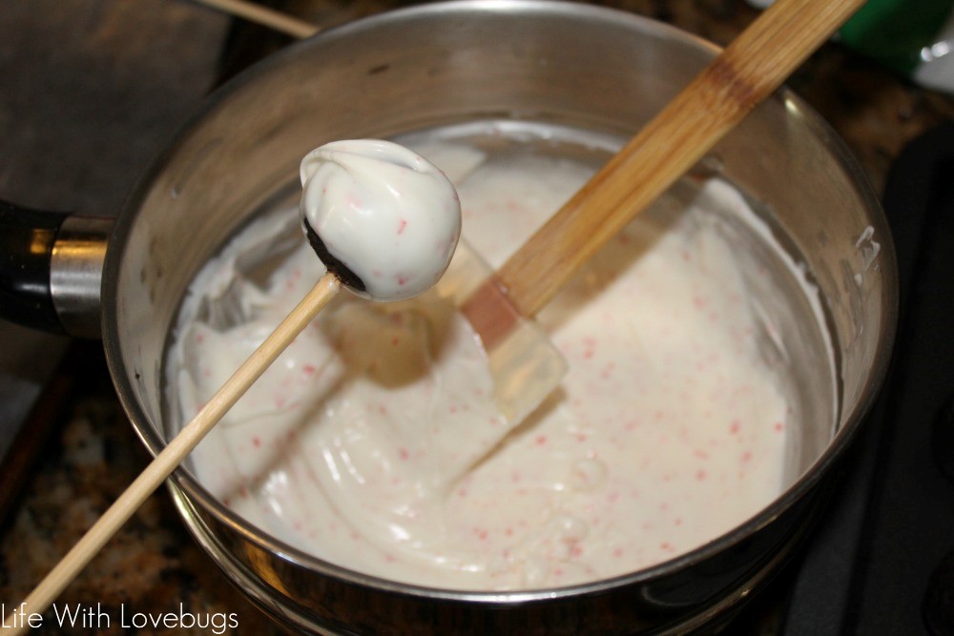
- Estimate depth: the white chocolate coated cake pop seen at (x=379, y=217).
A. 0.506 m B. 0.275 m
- B. 0.275 m
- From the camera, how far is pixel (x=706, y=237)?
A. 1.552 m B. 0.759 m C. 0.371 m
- C. 0.371 m
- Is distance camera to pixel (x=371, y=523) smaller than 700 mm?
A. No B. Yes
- B. Yes
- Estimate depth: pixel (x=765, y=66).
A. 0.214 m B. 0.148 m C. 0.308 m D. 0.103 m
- C. 0.308 m
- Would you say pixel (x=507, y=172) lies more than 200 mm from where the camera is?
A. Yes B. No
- A. Yes
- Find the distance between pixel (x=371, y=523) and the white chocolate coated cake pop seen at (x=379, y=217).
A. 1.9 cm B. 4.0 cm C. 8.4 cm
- C. 8.4 cm
